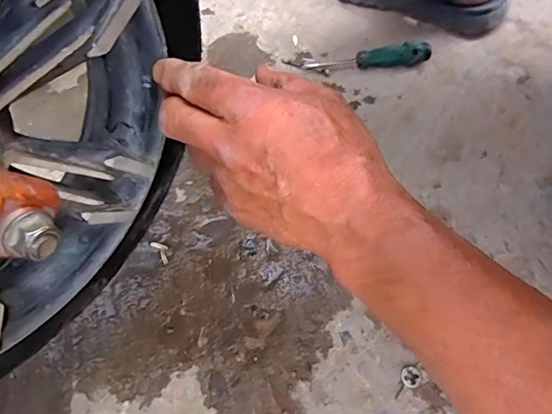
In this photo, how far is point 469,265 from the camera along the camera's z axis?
0.189 meters

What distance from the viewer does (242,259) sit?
1.606 feet

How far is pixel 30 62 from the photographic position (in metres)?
0.231

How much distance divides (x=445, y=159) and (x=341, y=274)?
0.357 meters

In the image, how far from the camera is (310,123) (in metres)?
0.233

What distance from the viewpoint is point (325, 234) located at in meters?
0.239

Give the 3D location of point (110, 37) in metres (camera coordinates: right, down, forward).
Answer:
(-0.089, -0.091, 0.247)

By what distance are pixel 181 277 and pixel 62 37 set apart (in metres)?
0.299

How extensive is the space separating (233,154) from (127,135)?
0.378ft

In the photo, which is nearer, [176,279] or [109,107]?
[109,107]

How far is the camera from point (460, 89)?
23.41 inches

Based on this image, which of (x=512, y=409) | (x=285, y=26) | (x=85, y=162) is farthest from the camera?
(x=285, y=26)

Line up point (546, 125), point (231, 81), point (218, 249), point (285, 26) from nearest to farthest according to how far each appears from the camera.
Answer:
1. point (231, 81)
2. point (218, 249)
3. point (546, 125)
4. point (285, 26)

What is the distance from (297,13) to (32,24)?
537 mm

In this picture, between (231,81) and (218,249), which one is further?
(218,249)

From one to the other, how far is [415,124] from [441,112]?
1.50 inches

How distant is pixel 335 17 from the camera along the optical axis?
0.679 m

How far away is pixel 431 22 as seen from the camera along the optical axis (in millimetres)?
659

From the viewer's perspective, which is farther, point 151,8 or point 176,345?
point 176,345

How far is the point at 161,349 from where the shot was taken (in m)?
0.449

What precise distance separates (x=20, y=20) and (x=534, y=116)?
1.855 feet

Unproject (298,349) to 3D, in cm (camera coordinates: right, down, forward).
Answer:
(2.2, 13.9, 44.2)

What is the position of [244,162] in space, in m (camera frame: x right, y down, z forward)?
(-0.016, -0.023, 0.241)
